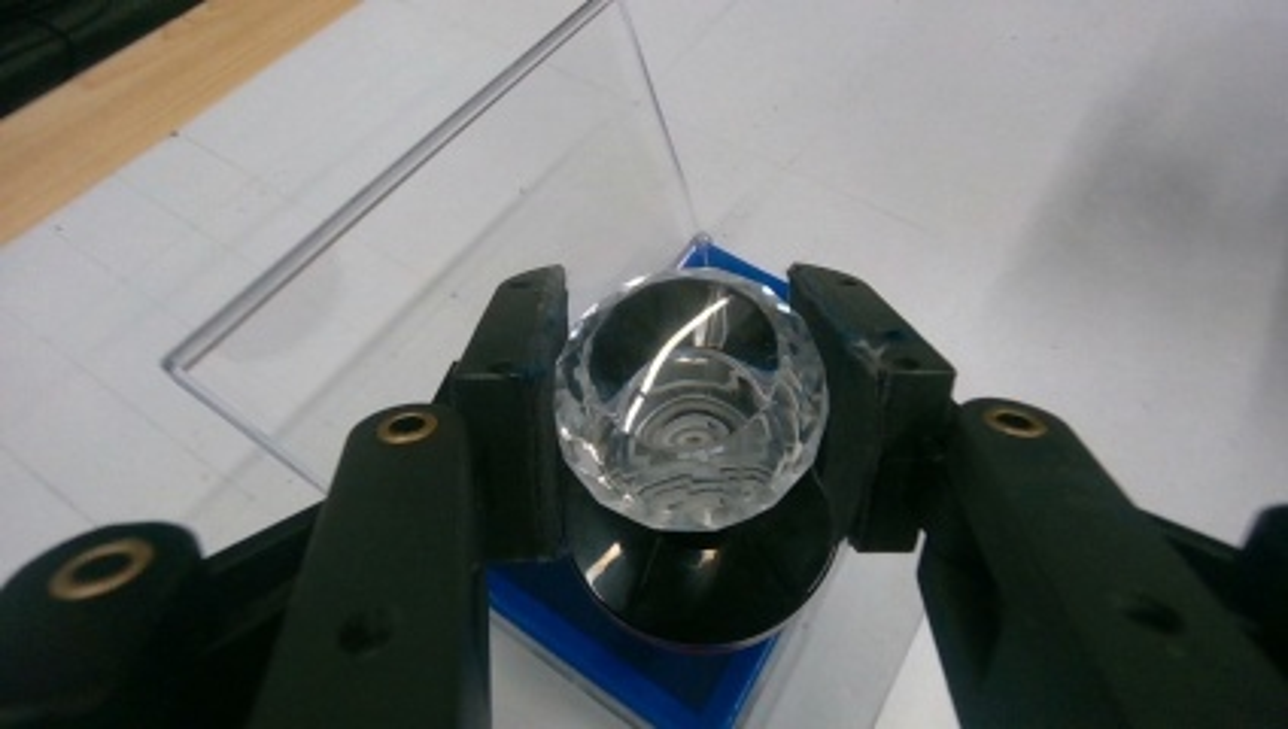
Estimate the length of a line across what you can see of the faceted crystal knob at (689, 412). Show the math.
True span ≈ 3.7 cm
Opposite edges: (689, 271), (689, 530)
Span in pixels = 530 − 271 = 259 px
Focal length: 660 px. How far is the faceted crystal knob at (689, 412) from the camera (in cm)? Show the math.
Depth = focal length × true span ÷ span in pixels = 660 × 3.7 ÷ 259 = 9.4 cm
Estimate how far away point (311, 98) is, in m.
0.283
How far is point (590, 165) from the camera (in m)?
0.185
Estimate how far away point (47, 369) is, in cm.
21.7
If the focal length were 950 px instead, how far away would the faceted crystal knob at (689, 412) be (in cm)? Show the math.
Depth = focal length × true span ÷ span in pixels = 950 × 3.7 ÷ 259 = 13.6 cm
